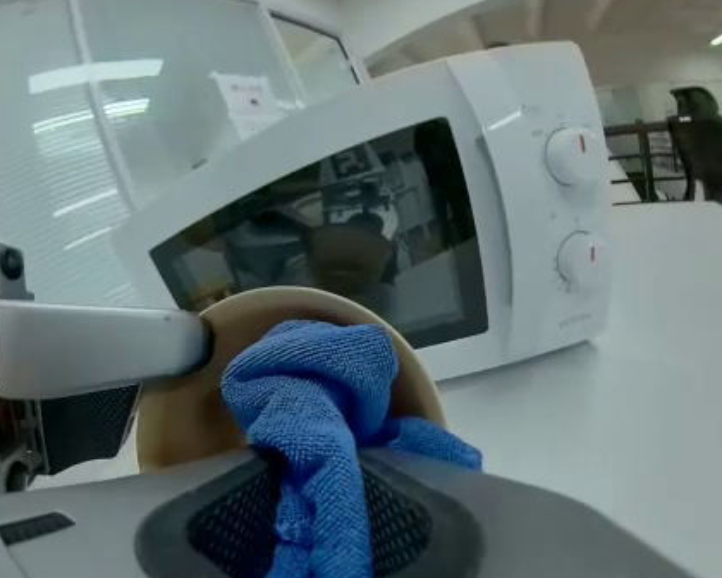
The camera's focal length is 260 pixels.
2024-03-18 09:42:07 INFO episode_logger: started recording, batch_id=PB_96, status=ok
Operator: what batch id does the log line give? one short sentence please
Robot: the batch id is PB_96.
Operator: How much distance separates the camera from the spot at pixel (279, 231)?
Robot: 19.1 cm
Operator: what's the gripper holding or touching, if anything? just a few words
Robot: a blue cloth
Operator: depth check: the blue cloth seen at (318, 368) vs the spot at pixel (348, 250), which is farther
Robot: the spot at pixel (348, 250)
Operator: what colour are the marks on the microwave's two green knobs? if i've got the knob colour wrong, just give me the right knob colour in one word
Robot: white
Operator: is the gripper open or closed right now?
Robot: it looks mostly closed, with something pinched in it.
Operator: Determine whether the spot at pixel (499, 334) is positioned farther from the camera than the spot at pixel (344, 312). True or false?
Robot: true
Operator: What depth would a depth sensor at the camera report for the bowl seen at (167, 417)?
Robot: 10.2 cm
